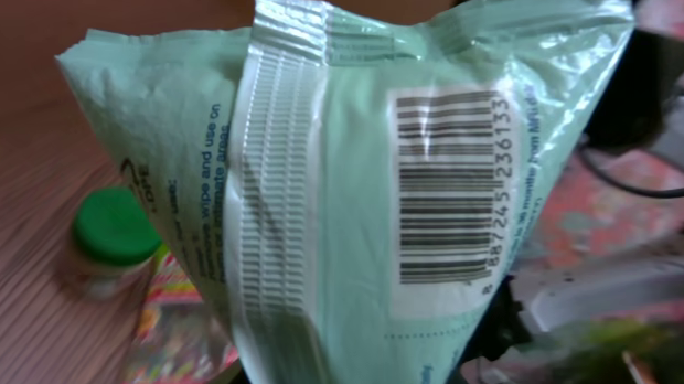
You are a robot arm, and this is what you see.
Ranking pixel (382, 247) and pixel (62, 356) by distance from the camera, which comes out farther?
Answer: Pixel (62, 356).
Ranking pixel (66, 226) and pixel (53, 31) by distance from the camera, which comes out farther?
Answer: Pixel (53, 31).
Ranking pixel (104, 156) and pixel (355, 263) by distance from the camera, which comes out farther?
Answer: Pixel (104, 156).
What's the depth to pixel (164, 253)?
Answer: ~14.3 in.
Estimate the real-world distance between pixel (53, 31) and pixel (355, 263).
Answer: ~23.2 in.
